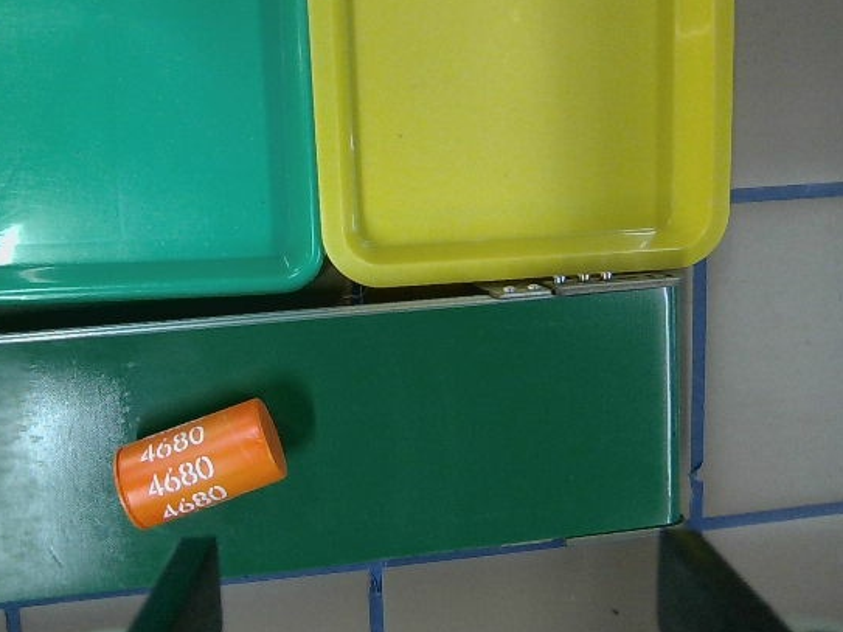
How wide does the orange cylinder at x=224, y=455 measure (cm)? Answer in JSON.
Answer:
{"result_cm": 4.6}
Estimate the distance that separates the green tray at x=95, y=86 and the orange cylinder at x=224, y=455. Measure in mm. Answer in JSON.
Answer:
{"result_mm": 235}
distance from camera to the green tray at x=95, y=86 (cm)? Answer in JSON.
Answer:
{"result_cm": 43.6}
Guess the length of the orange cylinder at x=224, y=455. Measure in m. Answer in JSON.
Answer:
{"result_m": 0.088}
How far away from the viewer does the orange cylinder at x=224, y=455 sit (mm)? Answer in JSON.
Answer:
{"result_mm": 382}
